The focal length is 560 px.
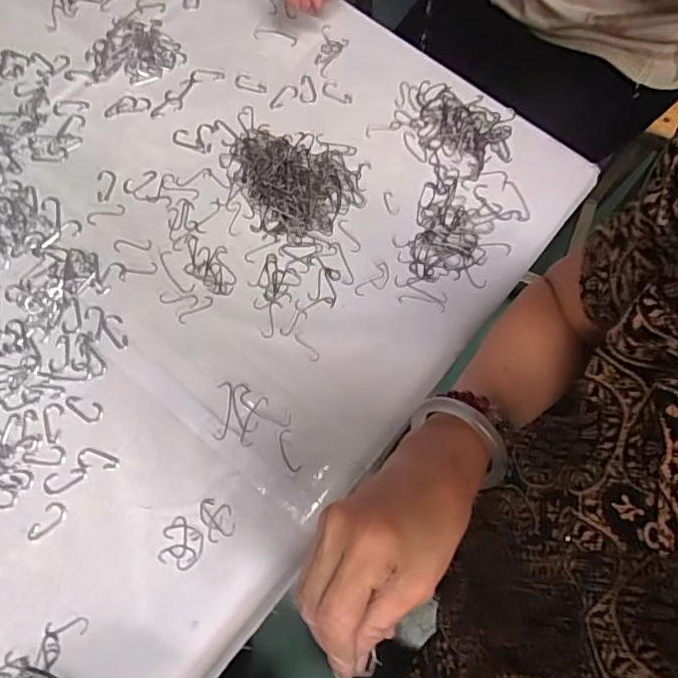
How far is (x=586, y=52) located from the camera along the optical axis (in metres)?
0.69

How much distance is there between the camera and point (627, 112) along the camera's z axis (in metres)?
0.73

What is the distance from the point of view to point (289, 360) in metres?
0.51

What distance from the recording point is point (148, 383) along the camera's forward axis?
0.50 metres

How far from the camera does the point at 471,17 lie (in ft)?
2.27

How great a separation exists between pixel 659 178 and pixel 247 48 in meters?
0.50

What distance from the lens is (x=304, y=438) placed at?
488 millimetres

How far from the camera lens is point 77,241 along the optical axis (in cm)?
54.0

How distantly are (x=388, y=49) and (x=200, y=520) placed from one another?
0.53m

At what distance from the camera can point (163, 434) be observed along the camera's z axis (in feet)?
1.58

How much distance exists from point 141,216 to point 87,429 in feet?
0.70

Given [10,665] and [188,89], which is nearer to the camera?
[10,665]

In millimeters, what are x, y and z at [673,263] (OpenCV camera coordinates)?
(150, -33, 260)

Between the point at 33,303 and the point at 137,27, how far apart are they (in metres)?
0.32

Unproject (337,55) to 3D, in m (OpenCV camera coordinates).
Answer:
(-0.003, -0.308, 0.624)

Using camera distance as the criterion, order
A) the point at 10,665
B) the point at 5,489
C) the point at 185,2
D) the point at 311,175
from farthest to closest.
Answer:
the point at 185,2
the point at 311,175
the point at 5,489
the point at 10,665

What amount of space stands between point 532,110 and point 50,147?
21.93 inches

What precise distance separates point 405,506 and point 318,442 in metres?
0.22

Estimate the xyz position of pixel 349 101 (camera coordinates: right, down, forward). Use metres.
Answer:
(0.010, -0.251, 0.605)

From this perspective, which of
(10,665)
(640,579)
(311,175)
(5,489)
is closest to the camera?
(640,579)

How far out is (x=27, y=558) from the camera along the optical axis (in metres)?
0.45

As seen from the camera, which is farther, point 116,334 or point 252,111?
point 252,111
